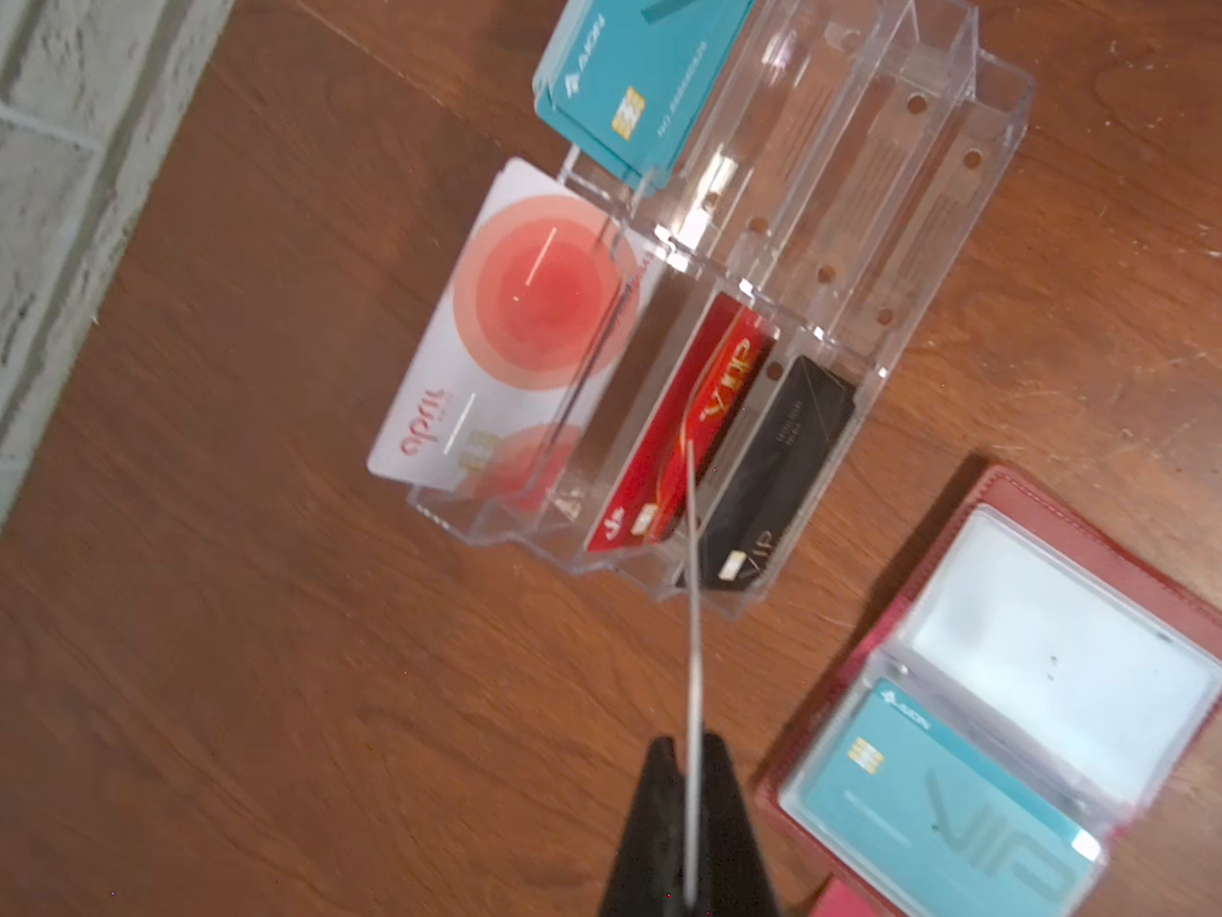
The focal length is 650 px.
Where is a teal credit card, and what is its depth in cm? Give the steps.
Location: (939, 825)
Edges: (893, 898), (997, 764)
Apparent span = √((997 - 893)² + (898 - 764)²) = 170 px
Real span ≈ 6.0 cm
Distance from the camera = focal length × real span / apparent span = 650 × 6.0 / 170 = 22.9 cm
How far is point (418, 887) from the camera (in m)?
0.307
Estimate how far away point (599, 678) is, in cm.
28.2
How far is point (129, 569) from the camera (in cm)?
35.2
